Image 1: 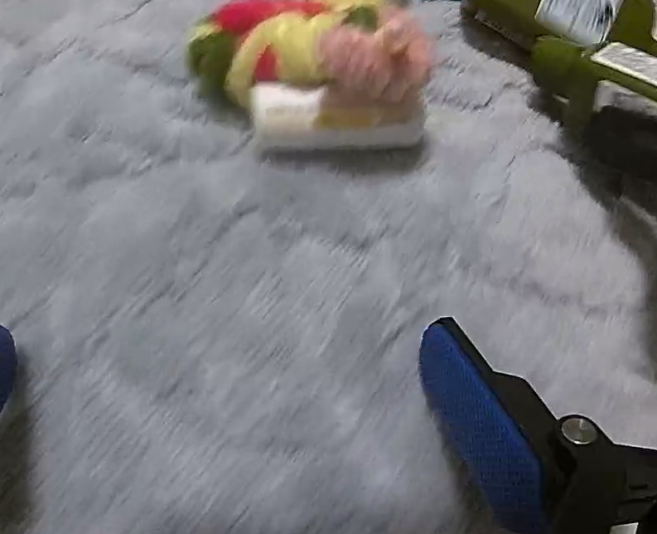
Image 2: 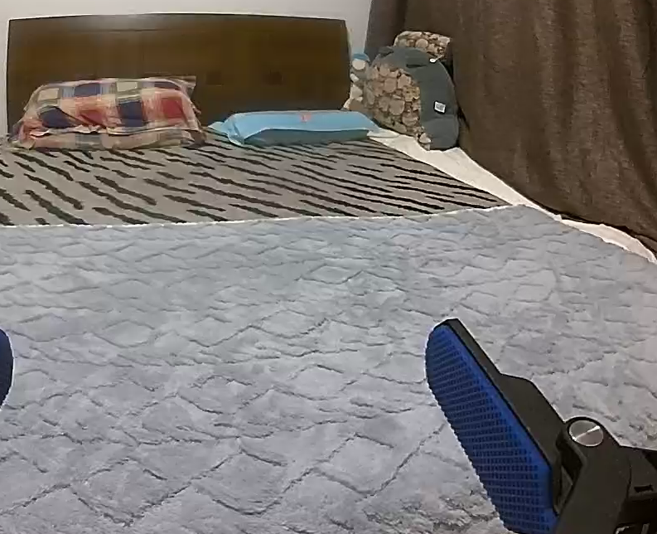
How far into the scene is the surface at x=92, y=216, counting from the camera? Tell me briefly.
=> Close to 39.2 in.
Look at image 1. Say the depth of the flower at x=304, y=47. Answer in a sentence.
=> It's about 5.0 in away.
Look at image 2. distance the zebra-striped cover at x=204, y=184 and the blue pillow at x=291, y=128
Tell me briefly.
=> 23.3 in or so.
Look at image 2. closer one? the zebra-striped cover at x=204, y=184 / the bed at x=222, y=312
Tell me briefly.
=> Should be the bed.
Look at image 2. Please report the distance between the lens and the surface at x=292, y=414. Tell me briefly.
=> Roughly 18.6 in.
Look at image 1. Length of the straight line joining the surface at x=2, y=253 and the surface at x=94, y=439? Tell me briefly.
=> Just about 2.3 in.
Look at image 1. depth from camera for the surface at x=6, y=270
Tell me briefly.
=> 4.6 in.
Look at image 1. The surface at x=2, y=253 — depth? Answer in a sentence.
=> I'd say 4.7 in.
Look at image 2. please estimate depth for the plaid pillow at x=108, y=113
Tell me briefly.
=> Looks like 60.6 in.
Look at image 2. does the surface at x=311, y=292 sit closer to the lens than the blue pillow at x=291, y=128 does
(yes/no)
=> Yes.
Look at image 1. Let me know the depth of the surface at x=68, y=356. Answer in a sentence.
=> The camera is 4.3 in from the surface at x=68, y=356.
